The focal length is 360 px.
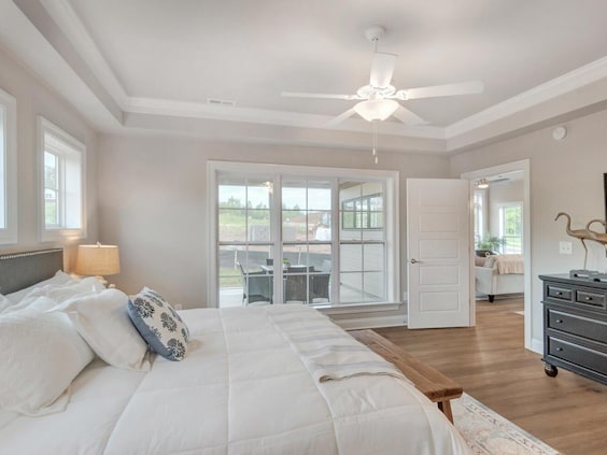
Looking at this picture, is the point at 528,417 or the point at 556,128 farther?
the point at 556,128

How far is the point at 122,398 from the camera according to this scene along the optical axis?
1.32 m

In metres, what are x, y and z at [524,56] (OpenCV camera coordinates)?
(1.70, -1.32, 2.68)

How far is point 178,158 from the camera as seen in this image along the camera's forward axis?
4111 mm

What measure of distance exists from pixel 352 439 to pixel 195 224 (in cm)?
338

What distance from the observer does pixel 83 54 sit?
8.60 feet

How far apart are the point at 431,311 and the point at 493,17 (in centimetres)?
339

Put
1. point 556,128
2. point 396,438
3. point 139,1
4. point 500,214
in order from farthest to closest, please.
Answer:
point 500,214 > point 556,128 > point 139,1 > point 396,438

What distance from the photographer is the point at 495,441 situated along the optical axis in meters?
2.12

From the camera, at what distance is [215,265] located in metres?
4.20

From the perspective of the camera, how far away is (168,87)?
340 cm

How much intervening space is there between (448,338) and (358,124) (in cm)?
278

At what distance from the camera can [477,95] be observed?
3.47 metres

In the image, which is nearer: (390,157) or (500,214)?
(390,157)

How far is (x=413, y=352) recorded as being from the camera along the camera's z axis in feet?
12.2

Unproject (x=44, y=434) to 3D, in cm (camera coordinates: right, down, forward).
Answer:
(-78, 62, 111)

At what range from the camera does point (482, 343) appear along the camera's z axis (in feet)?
12.9

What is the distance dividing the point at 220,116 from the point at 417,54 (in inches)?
85.5

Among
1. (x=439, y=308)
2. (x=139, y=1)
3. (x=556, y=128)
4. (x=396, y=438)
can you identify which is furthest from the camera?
(x=439, y=308)

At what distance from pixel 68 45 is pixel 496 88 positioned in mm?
3484

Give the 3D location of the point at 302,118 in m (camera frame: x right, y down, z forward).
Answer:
(0.00, -1.25, 4.11)

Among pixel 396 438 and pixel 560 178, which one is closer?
pixel 396 438

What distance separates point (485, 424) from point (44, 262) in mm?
3222
